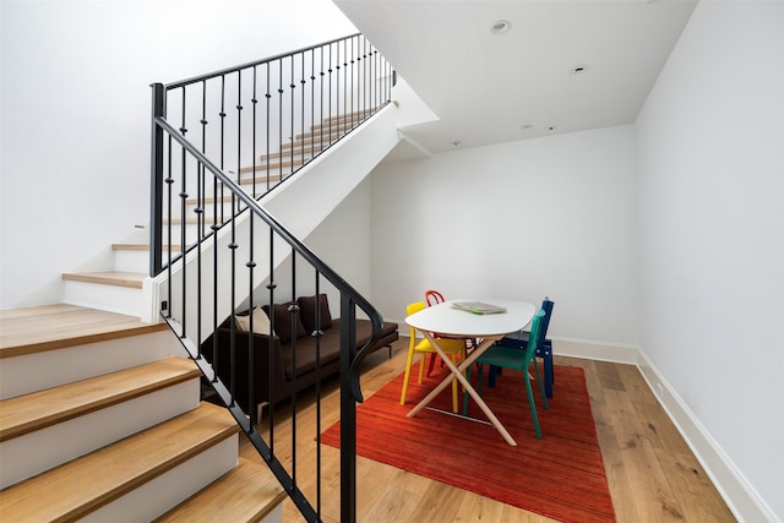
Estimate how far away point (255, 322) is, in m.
3.072
